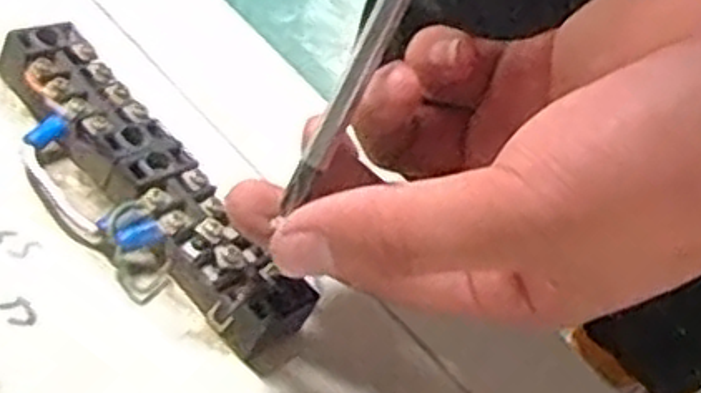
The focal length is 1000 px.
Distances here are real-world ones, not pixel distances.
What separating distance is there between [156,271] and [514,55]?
0.381ft

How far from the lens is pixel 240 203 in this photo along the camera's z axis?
253 mm

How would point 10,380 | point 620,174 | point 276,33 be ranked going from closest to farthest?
point 620,174 < point 10,380 < point 276,33

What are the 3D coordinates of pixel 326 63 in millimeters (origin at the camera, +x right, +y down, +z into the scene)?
(-34, -188, 1408)

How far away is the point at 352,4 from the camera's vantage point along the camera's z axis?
4.724 feet

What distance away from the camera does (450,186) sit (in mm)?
226

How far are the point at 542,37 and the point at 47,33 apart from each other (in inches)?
5.75

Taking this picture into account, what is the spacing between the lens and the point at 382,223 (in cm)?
22.8

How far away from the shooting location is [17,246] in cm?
26.0

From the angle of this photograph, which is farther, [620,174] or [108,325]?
[108,325]

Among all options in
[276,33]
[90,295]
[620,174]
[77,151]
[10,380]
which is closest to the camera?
[620,174]

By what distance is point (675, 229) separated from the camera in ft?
0.695

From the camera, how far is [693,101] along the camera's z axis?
0.210m

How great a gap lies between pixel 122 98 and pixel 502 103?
111mm

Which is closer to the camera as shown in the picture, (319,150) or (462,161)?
(319,150)

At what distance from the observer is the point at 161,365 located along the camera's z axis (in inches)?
10.04

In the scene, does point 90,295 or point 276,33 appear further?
point 276,33

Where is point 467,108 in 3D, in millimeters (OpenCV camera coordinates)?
(33, -25, 283)

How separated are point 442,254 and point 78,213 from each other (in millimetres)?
108

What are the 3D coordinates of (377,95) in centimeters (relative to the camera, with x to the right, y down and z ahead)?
(0.7, -2.5, 24.9)

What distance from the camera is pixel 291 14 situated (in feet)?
4.763

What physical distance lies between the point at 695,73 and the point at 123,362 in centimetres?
15.2

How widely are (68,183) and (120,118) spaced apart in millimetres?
24
